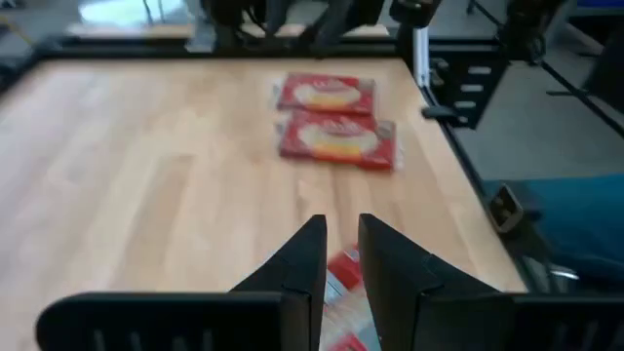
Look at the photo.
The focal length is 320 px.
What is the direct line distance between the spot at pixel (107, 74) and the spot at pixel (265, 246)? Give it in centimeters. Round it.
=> 50 centimeters
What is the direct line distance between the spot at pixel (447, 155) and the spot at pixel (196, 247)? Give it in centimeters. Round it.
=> 36 centimeters
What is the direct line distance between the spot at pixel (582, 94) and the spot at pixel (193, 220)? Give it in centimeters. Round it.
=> 304 centimeters
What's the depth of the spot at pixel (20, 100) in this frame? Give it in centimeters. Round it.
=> 53 centimeters
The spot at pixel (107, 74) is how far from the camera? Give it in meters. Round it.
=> 0.60 meters
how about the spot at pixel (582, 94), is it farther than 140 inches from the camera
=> No
